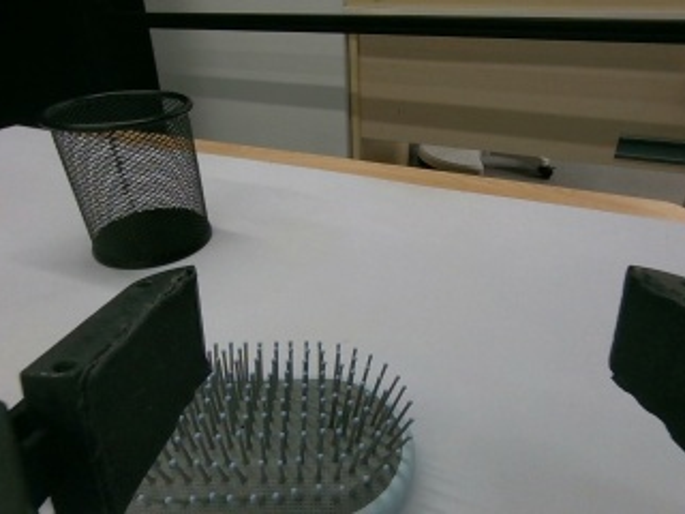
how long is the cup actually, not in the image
12.5 cm
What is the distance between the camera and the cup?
28.2 cm
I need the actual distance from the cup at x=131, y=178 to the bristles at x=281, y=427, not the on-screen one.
18.4 cm
